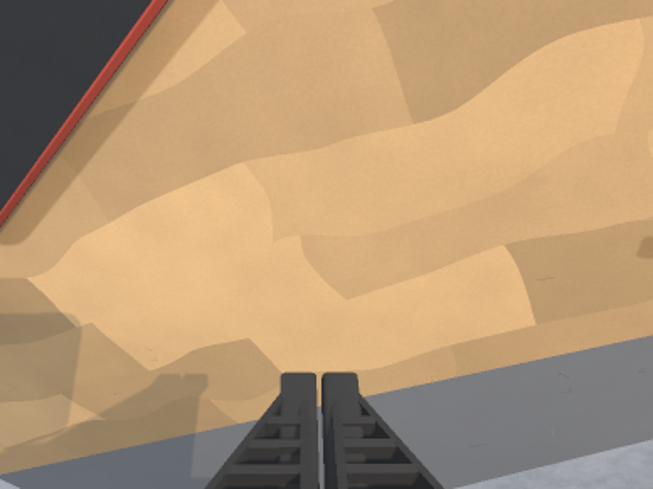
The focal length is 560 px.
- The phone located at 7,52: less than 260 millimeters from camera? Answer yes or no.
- yes
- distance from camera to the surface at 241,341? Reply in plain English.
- Measured from the camera, the surface at 241,341 is 188 millimeters away.
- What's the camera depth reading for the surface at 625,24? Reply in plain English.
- The camera is separated from the surface at 625,24 by 111 millimeters.
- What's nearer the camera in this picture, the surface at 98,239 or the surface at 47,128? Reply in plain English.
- Depth-wise, of the surface at 98,239 and the surface at 47,128, the nearer is the surface at 47,128.
